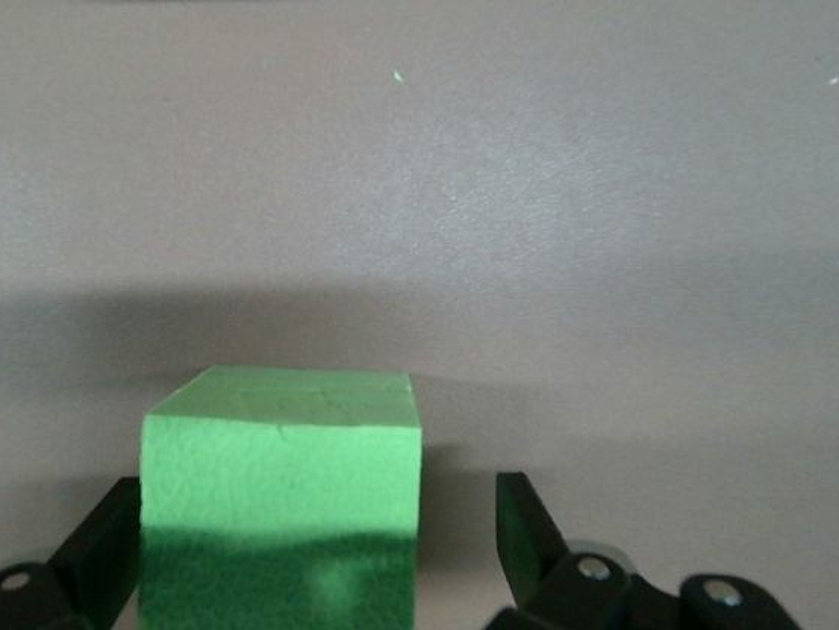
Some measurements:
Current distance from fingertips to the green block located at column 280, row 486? 4.1 cm.
